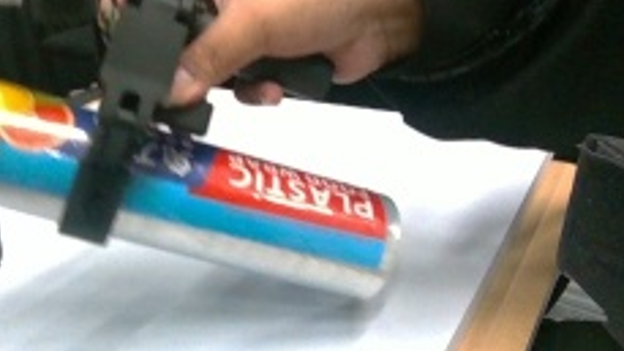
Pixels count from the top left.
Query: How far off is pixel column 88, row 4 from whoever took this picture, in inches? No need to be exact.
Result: about 10 inches
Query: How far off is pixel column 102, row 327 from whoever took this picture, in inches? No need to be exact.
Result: about 14 inches
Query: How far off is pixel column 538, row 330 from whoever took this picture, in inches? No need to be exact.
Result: about 14 inches
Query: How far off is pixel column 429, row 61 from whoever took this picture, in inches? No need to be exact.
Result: about 12 inches
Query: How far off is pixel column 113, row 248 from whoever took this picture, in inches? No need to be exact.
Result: about 17 inches
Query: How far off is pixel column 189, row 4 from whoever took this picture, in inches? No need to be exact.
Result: about 10 inches
